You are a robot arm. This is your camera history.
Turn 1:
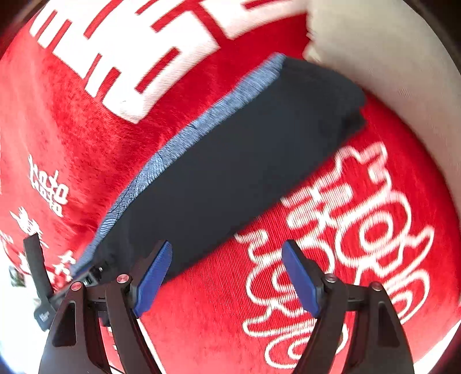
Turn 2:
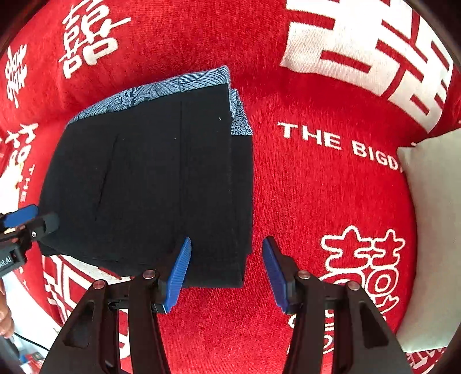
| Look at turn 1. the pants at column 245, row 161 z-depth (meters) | 0.209 |
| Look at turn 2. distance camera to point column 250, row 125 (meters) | 0.203 |
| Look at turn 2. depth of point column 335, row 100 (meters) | 0.185 |
